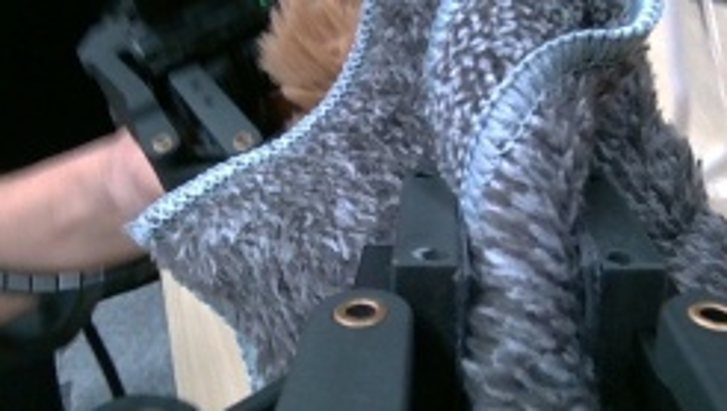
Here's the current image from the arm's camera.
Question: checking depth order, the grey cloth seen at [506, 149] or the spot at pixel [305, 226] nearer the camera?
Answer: the grey cloth seen at [506, 149]

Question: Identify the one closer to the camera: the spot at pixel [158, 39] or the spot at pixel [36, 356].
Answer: the spot at pixel [158, 39]

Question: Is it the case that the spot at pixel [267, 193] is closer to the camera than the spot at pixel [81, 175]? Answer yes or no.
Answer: yes

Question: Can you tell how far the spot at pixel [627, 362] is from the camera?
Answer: 75 mm

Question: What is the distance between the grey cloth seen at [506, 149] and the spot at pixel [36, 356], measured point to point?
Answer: 466 mm

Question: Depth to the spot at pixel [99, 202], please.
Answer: 348 mm

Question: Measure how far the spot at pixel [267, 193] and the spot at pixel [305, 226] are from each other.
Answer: 11 mm

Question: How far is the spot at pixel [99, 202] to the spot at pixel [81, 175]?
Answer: 17 mm

